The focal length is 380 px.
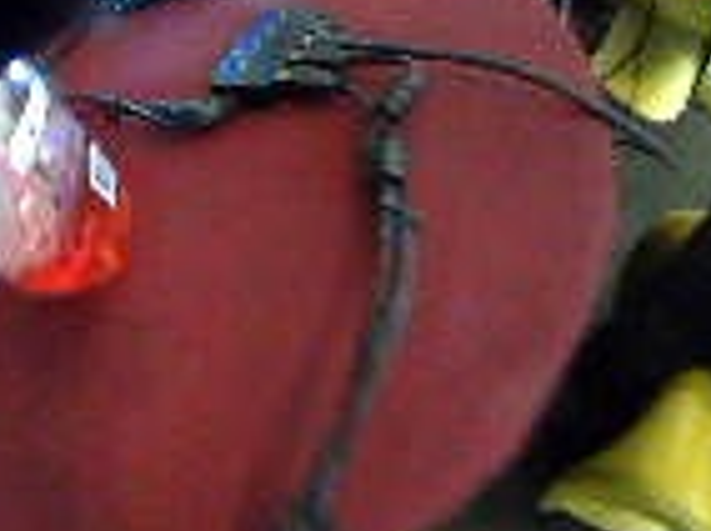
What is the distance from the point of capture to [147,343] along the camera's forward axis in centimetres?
13.5

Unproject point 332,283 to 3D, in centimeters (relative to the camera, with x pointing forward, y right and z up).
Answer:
(14.5, -0.8, -0.6)

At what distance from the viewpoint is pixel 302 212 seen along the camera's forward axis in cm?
16.1

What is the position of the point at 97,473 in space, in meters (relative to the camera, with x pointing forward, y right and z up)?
(0.108, -0.093, -0.077)

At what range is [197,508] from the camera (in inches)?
4.14

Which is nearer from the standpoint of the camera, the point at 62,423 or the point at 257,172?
the point at 62,423

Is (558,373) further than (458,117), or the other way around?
(458,117)

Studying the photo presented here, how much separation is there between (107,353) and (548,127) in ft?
0.731

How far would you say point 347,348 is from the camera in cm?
13.2

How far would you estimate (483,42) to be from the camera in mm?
213

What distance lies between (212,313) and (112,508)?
0.281 ft

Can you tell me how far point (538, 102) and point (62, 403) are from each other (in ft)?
0.859

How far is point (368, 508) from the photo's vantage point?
0.109 metres

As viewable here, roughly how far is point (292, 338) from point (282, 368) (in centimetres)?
1.2

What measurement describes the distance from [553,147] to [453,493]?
0.150 meters

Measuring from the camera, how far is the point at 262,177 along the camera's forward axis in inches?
6.80

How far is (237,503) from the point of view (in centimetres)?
10.6

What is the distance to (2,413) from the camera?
0.118 meters

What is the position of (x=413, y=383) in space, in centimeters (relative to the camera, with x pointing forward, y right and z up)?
(12.8, 2.0, -3.8)

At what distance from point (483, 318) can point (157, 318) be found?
0.123 meters

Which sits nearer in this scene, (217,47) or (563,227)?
(563,227)
